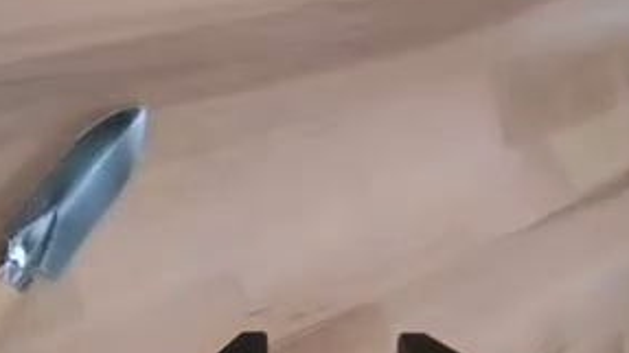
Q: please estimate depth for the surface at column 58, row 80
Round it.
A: 24 cm
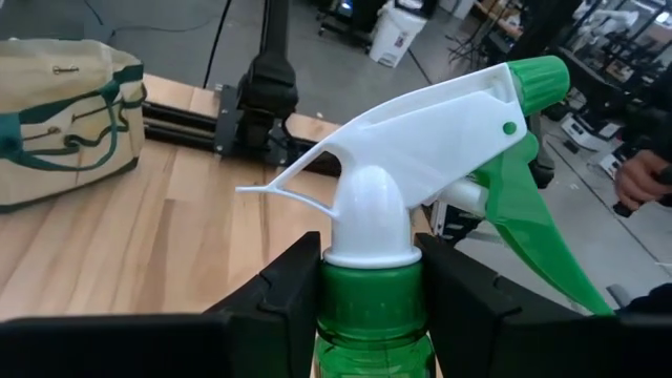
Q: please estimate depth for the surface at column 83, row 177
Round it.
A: 41 cm
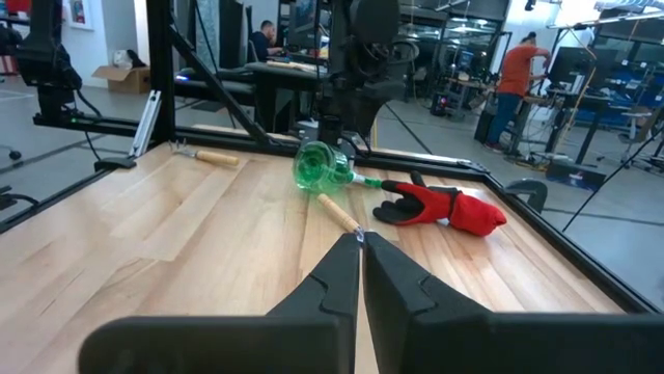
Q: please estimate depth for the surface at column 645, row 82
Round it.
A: 467 cm
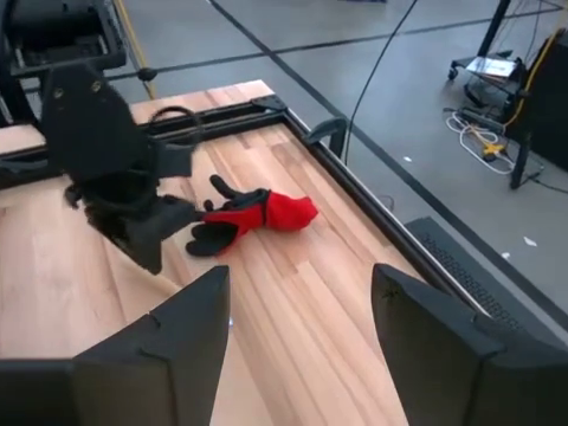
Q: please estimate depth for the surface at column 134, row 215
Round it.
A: 32 cm
